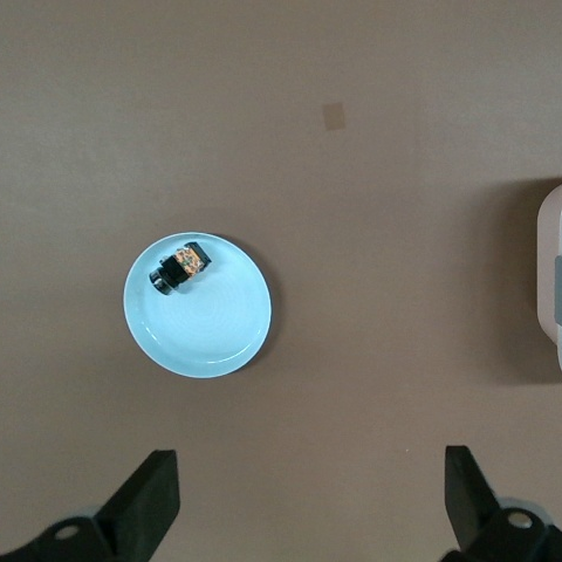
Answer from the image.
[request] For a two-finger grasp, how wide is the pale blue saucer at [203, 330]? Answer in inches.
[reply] approximately 7.2in
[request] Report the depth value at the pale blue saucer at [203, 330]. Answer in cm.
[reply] approximately 57.5cm
